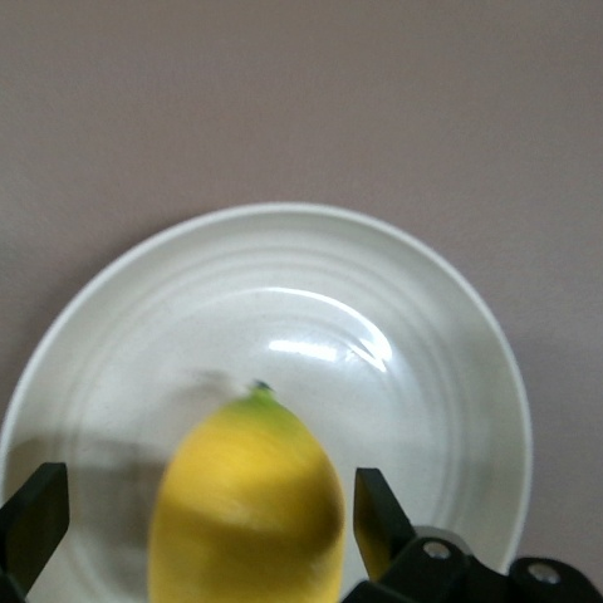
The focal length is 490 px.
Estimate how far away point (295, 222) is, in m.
0.172
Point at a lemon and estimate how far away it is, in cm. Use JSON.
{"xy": [250, 509], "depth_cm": 13.4}
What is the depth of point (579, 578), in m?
0.094
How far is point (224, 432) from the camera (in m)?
0.147
